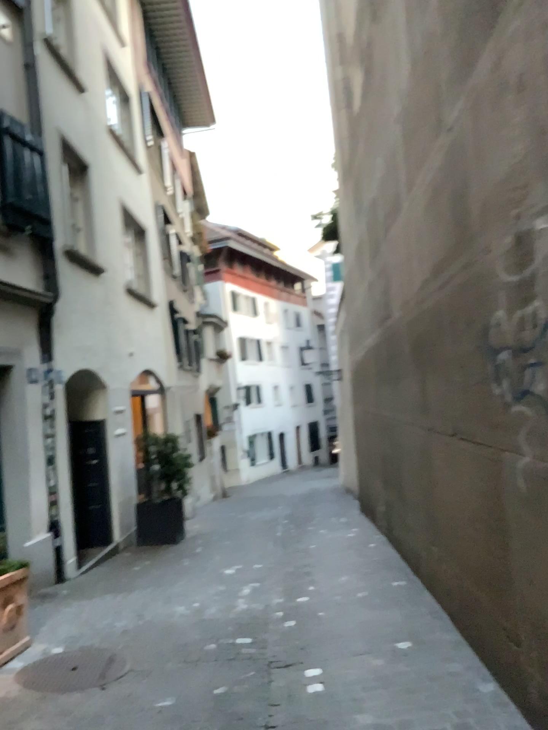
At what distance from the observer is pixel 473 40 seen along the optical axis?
2729 millimetres

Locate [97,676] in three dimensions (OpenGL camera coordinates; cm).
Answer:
(-106, -192, -369)

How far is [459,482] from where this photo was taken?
3.55 metres

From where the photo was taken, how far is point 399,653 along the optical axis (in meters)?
3.62

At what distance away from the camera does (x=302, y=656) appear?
12.3 ft

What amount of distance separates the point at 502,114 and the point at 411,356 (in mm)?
2568

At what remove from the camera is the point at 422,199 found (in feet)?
13.3

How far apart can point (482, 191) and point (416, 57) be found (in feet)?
5.63

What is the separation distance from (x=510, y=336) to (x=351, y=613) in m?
2.82

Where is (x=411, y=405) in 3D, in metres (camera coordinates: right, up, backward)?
(1.11, -0.39, -4.94)

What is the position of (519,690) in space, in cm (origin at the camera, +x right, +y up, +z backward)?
(110, -148, -272)

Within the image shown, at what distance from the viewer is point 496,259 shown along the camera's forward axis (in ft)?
8.46

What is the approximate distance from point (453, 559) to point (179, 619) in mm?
2186

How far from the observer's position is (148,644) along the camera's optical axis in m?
4.19

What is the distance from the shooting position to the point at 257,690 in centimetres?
331

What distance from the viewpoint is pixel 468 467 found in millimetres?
3340
